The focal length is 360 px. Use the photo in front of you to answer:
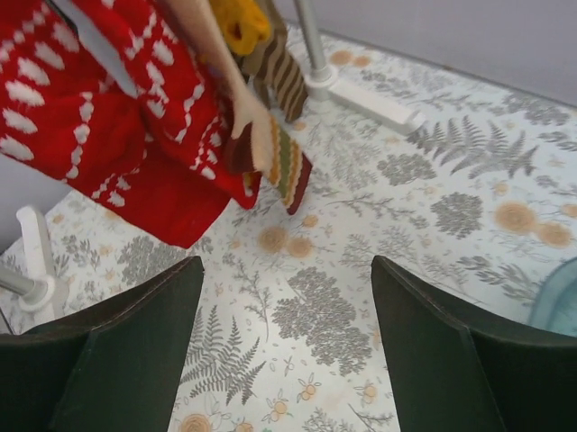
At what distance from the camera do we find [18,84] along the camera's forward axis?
14.7cm

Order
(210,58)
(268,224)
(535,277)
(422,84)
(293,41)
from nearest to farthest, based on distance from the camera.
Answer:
1. (210,58)
2. (535,277)
3. (268,224)
4. (422,84)
5. (293,41)

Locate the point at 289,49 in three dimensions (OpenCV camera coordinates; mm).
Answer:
(2, -318, 655)

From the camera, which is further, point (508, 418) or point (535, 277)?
point (535, 277)

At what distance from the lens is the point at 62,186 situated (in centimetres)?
64.4

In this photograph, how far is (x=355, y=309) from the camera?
0.395 metres

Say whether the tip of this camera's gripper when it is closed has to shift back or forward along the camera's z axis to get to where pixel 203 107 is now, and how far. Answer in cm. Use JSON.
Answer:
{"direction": "forward", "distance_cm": 7.0}

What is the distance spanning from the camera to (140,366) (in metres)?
0.089

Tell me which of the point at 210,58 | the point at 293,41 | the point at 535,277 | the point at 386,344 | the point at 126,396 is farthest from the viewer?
the point at 293,41

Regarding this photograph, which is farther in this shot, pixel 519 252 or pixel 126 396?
pixel 519 252

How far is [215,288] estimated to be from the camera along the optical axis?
45.4 centimetres

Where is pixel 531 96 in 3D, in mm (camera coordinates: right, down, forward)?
(328, -167, 473)

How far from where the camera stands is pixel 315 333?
1.290ft

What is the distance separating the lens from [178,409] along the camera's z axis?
1.285 ft

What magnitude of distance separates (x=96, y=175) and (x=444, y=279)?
348 mm

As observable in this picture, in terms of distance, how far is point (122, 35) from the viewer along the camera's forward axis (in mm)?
163

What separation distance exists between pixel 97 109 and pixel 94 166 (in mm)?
30

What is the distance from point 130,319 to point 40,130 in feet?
0.391

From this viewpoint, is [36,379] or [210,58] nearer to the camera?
[36,379]

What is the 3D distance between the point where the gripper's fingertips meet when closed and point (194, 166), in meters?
0.119

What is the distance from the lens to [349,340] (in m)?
0.380

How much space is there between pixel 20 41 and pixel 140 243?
0.405m

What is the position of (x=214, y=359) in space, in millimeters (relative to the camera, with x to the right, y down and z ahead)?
(-87, 162, 409)

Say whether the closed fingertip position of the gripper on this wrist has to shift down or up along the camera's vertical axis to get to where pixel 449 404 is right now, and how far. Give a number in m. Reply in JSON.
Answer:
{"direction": "down", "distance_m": 0.022}

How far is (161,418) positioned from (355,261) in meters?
0.339

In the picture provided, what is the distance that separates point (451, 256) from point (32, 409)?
16.02 inches

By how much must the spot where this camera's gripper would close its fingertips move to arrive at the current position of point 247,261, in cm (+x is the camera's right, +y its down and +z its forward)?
(-5.2, 3.5, 31.1)
